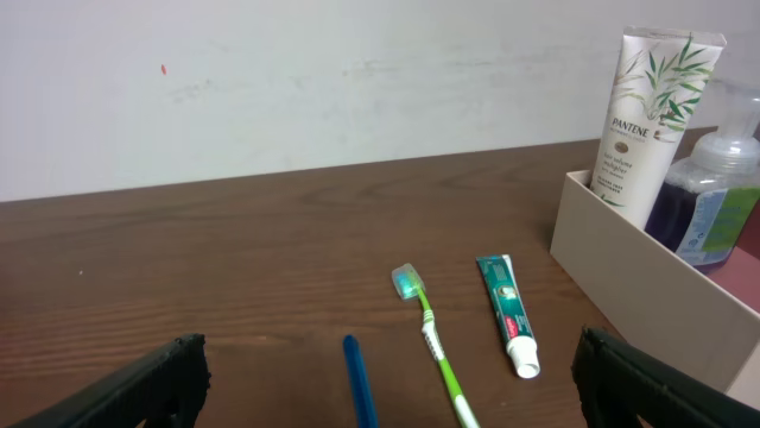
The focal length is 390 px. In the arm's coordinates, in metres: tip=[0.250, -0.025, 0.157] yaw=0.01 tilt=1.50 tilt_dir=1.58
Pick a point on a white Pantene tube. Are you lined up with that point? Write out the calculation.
White Pantene tube: pixel (669, 57)
Where the gripper would land if lowered vertically: below the image
Error right in the image ≈ 0.195 m
Error up in the image ≈ 0.213 m
Image right, in the arm's axes = (cos(yaw), sin(yaw)) = (cos(0.01), sin(0.01)) = (1.000, 0.010)
Image up, in the arm's axes = (-sin(yaw), cos(yaw)) = (-0.010, 1.000)
Move = error right × image right + error up × image up = 0.195 × (1.000, 0.010) + 0.213 × (-0.010, 1.000) = (0.193, 0.215) m
Target = tip + move = (0.250, -0.025) + (0.193, 0.215) = (0.443, 0.190) m
Distance to move = √(0.193² + 0.215²) = 0.289 m
Lined up (within 0.02 m)? 0.289 ≥ 0.02, so no
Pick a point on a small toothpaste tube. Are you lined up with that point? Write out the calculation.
Small toothpaste tube: pixel (494, 265)
Where the gripper would land if lowered vertically: below the image
Error right in the image ≈ 0.101 m
Error up in the image ≈ 0.228 m
Image right, in the arm's axes = (cos(yaw), sin(yaw)) = (cos(0.01), sin(0.01)) = (1.000, 0.010)
Image up, in the arm's axes = (-sin(yaw), cos(yaw)) = (-0.010, 1.000)
Move = error right × image right + error up × image up = 0.101 × (1.000, 0.010) + 0.228 × (-0.010, 1.000) = (0.099, 0.229) m
Target = tip + move = (0.250, -0.025) + (0.099, 0.229) = (0.349, 0.204) m
Distance to move = √(0.099² + 0.229²) = 0.249 m
Lined up (within 0.02 m)? 0.249 ≥ 0.02, so no
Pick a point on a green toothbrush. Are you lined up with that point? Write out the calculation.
Green toothbrush: pixel (407, 281)
Where the gripper would land if lowered vertically: below the image
Error right in the image ≈ 0.019 m
Error up in the image ≈ 0.217 m
Image right, in the arm's axes = (cos(yaw), sin(yaw)) = (cos(0.01), sin(0.01)) = (1.000, 0.010)
Image up, in the arm's axes = (-sin(yaw), cos(yaw)) = (-0.010, 1.000)
Move = error right × image right + error up × image up = 0.019 × (1.000, 0.010) + 0.217 × (-0.010, 1.000) = (0.017, 0.217) m
Target = tip + move = (0.250, -0.025) + (0.017, 0.217) = (0.267, 0.192) m
Distance to move = √(0.017² + 0.217²) = 0.218 m
Lined up (within 0.02 m)? 0.218 ≥ 0.02, so no
